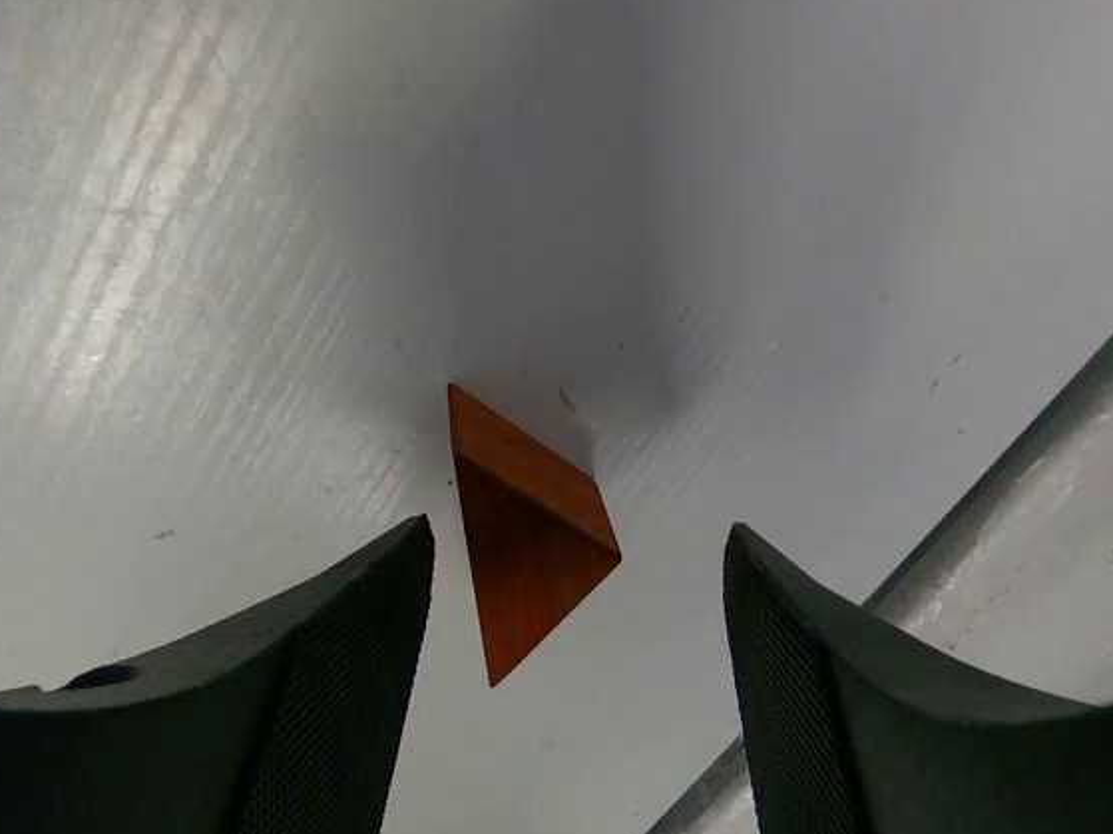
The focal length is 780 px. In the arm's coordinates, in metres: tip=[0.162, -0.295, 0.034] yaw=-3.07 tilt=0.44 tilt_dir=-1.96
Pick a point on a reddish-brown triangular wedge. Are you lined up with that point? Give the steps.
Reddish-brown triangular wedge: at (528, 526)
Spot straight below the gripper: (573, 531)
Error right in the image: about -0.009 m
Error up in the image: about 0.003 m
Image right, in the arm's axes = (cos(yaw), sin(yaw)) = (cos(-3.07), sin(-3.07)) = (-0.997, -0.072)
Image up, in the arm's axes = (-sin(yaw), cos(yaw)) = (0.072, -0.997)
Move = error right * image right + error up * image up = -0.009 * (-0.997, -0.072) + 0.003 * (0.072, -0.997) = (0.009, -0.002) m
New position = tip + move = (0.162, -0.295) + (0.009, -0.002) = (0.171, -0.297) m
Distance to move = sqrt(0.009^2 + (-0.002)^2) = 0.009 m
Lined up (within 0.02 m)? 0.009 < 0.02, so yes
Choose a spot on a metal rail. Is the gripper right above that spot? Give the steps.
Metal rail: at (1088, 454)
Spot straight below the gripper: (573, 531)
Error right in the image: about 0.139 m
Error up in the image: about -0.012 m, ignoring height (the point only appears above the landing spot because of the viewpoint)
Image right, in the arm's axes = (cos(yaw), sin(yaw)) = (cos(-3.07), sin(-3.07)) = (-0.997, -0.072)
Image up, in the arm's axes = (-sin(yaw), cos(yaw)) = (0.072, -0.997)
Move = error right * image right + error up * image up = 0.139 * (-0.997, -0.072) + (-0.012) * (0.072, -0.997) = (-0.139, 0.002) m
New position = tip + move = (0.162, -0.295) + (-0.139, 0.002) = (0.023, -0.293) m
Distance to move = sqrt((-0.139)^2 + 0.002^2) = 0.139 m
Lined up (within 0.02 m)? 0.139 >= 0.02, so no
